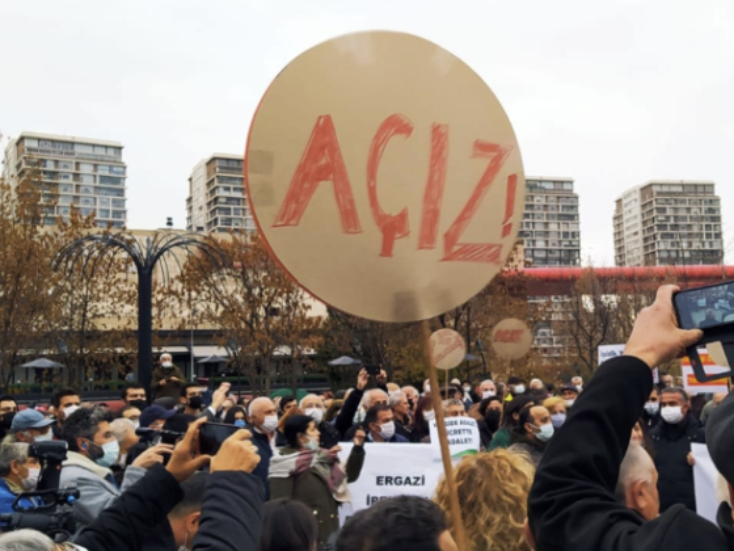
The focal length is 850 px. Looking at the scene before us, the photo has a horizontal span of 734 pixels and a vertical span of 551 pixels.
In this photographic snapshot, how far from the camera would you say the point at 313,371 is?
152 ft

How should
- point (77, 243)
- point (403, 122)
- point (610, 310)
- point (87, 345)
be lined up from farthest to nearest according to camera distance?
point (610, 310), point (87, 345), point (77, 243), point (403, 122)

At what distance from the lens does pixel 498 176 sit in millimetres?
3184

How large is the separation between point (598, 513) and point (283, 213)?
1623 mm

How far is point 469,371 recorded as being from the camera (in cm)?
3205

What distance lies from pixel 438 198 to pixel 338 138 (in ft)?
1.44

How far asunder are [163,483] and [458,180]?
1501 millimetres

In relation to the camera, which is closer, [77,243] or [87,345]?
[77,243]

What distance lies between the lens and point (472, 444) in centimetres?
818

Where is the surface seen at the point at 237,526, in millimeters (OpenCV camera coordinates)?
(-383, 745, 2516)

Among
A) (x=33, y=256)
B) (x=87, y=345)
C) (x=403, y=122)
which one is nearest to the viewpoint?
(x=403, y=122)

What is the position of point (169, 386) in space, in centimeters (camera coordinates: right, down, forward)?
(-277, 155, 1193)

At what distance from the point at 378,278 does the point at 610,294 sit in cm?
4037

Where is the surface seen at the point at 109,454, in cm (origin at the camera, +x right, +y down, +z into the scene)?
(-201, 140, 664)

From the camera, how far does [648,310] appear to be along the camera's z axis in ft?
6.32

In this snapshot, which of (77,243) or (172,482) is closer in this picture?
(172,482)

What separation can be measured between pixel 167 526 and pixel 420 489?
12.0ft

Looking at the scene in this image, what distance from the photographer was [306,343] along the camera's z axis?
34213 millimetres

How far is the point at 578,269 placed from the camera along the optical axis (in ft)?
171

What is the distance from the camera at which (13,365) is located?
2537 cm

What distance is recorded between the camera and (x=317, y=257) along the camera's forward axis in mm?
2918

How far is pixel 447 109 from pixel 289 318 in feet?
101

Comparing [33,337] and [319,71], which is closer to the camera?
[319,71]
